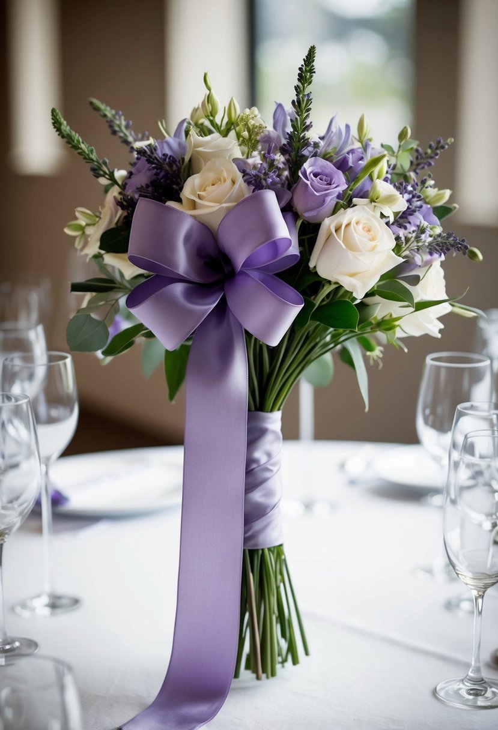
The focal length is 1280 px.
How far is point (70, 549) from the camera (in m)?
1.100
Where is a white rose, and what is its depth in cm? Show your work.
Pixel: (354, 250)
Endpoints: (356, 206), (356, 298)
Span in the image = 298 - 206 = 92 px
Actual span ≈ 6.1 cm
Distance from the camera = focal length · actual span / span in the image = 1280 · 6.1 / 92 = 84.9 cm
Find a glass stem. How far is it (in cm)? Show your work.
Pixel: (46, 528)
Endpoints: (43, 463), (49, 594)
Span in the image = √((49 - 43)² + (594 - 463)²) = 131 px
Actual span ≈ 10.5 cm
Distance from the camera = focal length · actual span / span in the image = 1280 · 10.5 / 131 = 102.6 cm
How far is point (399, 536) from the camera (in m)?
1.128
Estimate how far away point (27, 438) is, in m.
0.892
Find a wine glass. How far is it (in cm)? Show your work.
Pixel: (440, 415)
Endpoints: (426, 575), (455, 354)
Span in the image = √((455 - 426)² + (575 - 354)²) = 223 px
Actual span ≈ 18.7 cm
Distance from the camera = focal length · actual span / span in the image = 1280 · 18.7 / 223 = 107.3 cm
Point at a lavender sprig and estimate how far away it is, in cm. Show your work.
Pixel: (299, 118)
Endpoints: (291, 184), (312, 45)
Span in the image = √((312 - 291)² + (184 - 45)²) = 141 px
Actual span ≈ 9.2 cm
Distance from the camera = focal length · actual span / span in the image = 1280 · 9.2 / 141 = 83.5 cm
